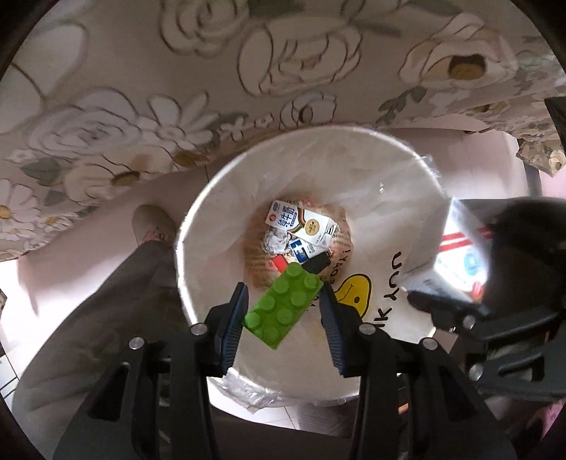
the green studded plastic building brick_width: 0.8 inches
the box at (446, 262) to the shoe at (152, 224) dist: 16.9 inches
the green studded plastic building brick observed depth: 3.8 inches
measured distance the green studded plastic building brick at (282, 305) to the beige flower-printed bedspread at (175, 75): 4.3 inches
